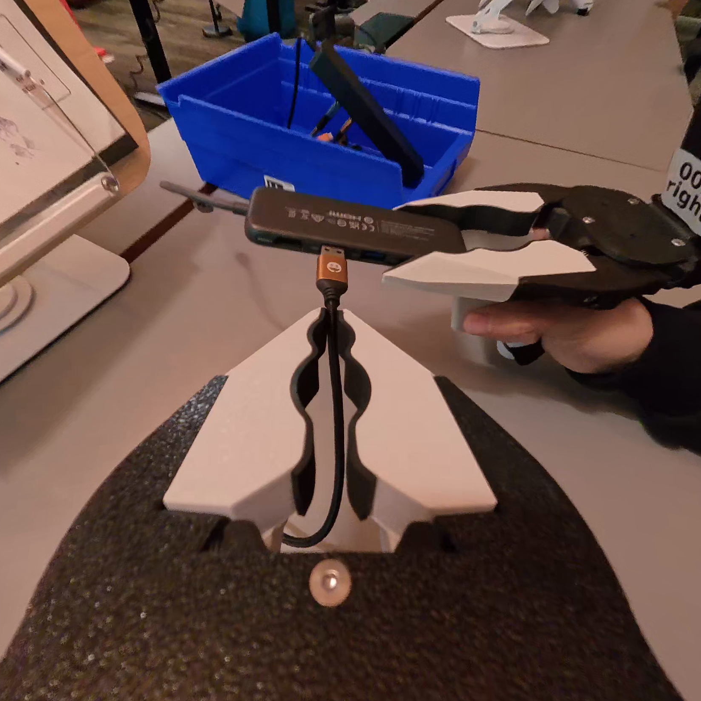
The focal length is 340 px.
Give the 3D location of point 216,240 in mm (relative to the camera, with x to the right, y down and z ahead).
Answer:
(-151, -122, 372)

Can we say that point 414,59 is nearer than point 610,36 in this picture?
Yes

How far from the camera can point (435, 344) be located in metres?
0.31

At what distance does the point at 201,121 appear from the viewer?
347 millimetres

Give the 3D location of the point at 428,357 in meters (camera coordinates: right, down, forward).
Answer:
(0.066, 0.007, 0.303)

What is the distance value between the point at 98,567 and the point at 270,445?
0.04 meters

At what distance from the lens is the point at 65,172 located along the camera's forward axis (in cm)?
23.0

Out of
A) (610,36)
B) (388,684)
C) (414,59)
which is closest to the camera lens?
(388,684)

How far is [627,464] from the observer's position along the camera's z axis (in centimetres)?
26.1

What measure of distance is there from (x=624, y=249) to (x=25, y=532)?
1.274 feet

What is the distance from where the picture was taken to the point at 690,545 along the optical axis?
234 mm

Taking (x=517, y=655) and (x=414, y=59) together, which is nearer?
(x=517, y=655)

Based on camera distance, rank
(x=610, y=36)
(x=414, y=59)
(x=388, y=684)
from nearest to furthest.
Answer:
(x=388, y=684), (x=414, y=59), (x=610, y=36)

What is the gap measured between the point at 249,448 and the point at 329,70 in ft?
1.36

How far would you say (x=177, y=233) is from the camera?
0.38 m

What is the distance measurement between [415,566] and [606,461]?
0.28m

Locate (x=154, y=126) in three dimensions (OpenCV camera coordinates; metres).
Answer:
(-1.161, -1.315, 1.937)

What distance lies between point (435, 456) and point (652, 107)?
86.4cm

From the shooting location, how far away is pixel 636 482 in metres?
0.25

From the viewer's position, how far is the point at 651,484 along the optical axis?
254 mm

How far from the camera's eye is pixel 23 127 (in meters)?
0.21

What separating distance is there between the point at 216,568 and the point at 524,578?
0.158 ft
